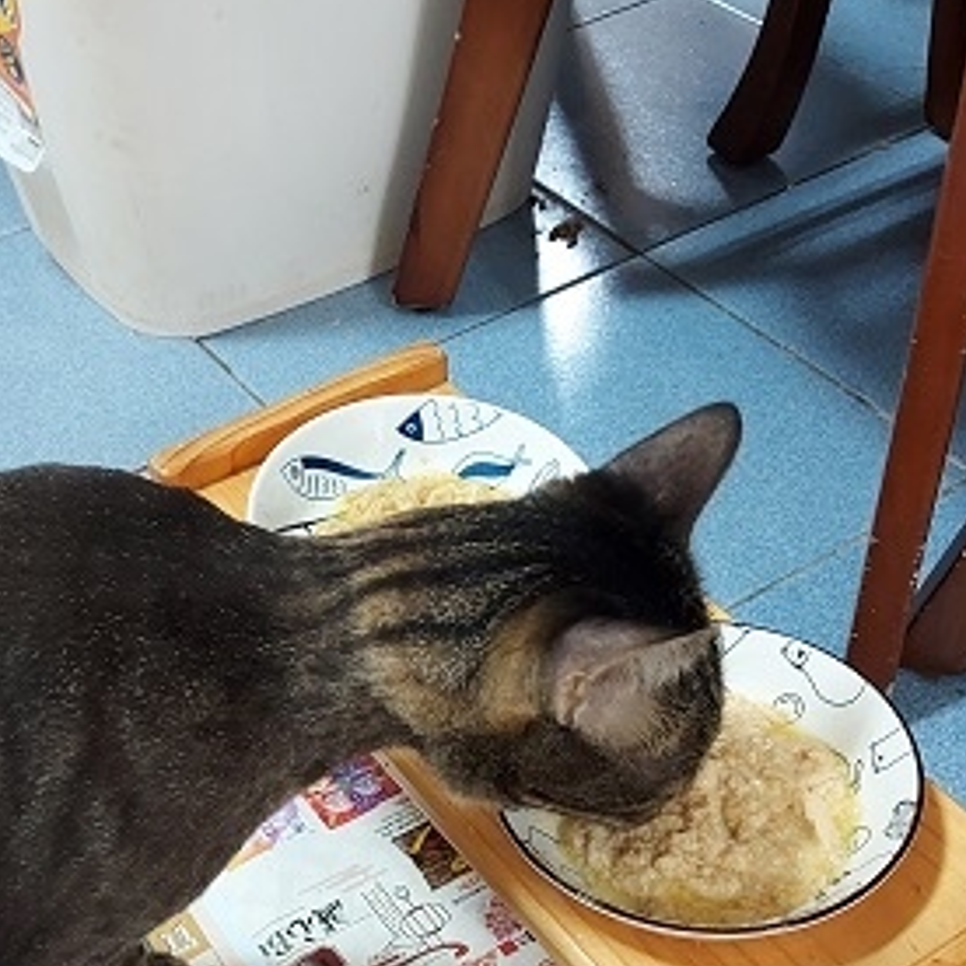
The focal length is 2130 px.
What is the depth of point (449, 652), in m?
0.662
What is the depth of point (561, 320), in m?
1.151
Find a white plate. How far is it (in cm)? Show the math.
Pixel: (820, 719)
Edge pixels: (558, 883), (901, 722)
Apparent span = sqrt((901 - 558)**2 + (883 - 722)**2) = 379 px
Real span ~ 13.2 cm
Distance from the camera = focal length * real span / apparent span = 2130 * 13.2 / 379 = 74.2 cm
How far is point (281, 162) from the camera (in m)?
1.101
